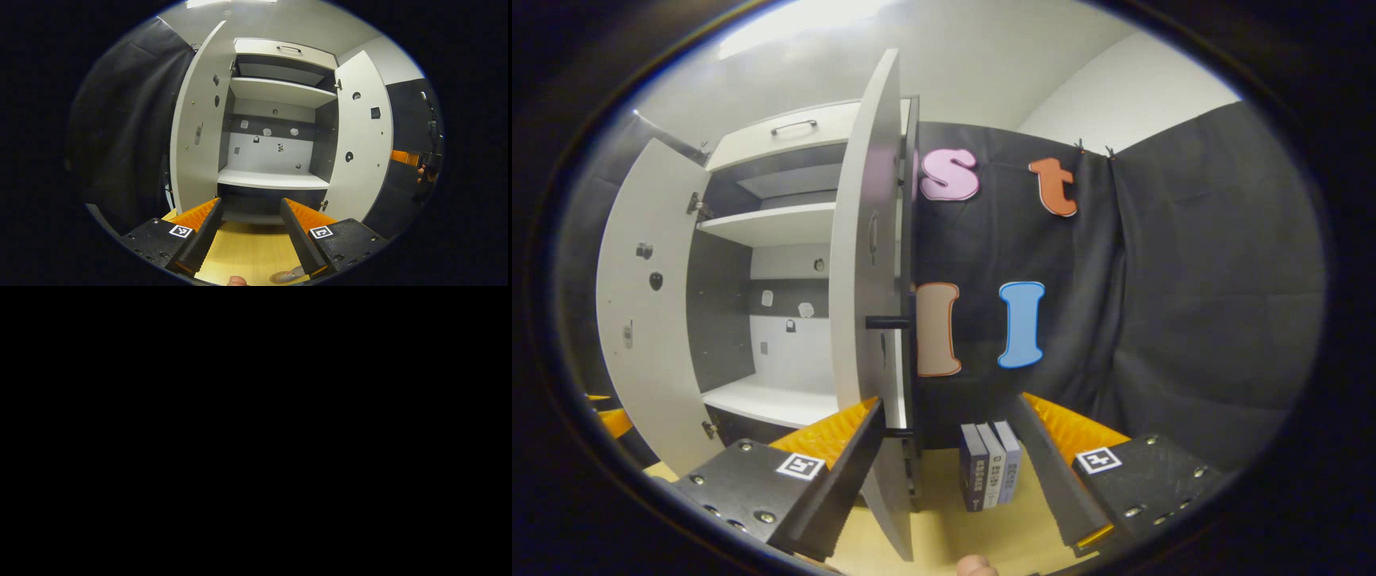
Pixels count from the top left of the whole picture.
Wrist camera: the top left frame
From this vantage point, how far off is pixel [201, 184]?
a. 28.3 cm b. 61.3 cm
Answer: a
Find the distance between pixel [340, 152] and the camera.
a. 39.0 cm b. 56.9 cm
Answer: a
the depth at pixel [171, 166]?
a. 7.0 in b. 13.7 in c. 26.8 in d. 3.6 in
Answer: a
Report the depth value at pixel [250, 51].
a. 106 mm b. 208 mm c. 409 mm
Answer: c
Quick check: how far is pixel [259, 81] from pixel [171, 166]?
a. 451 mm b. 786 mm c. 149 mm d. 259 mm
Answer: a
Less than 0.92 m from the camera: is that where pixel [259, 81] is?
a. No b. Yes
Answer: b
